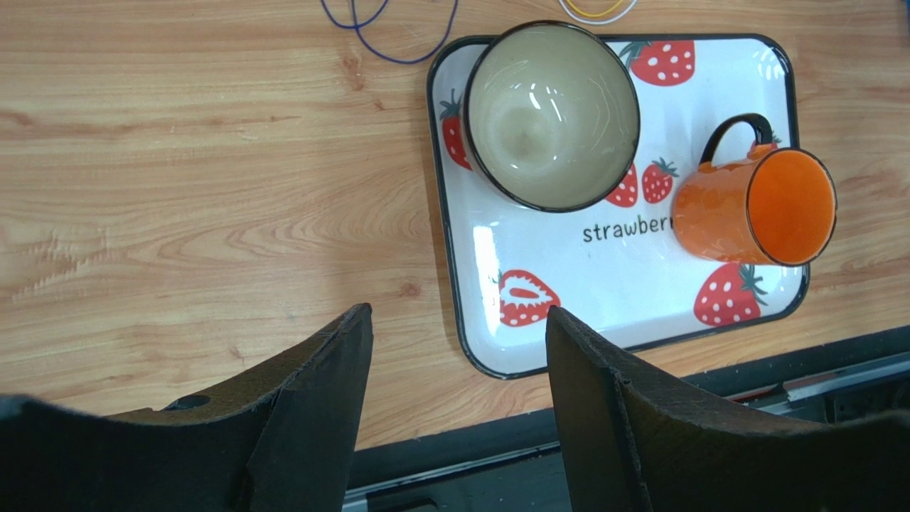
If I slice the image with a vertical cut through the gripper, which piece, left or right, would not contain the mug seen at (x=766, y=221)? left
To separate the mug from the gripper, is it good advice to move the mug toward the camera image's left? no
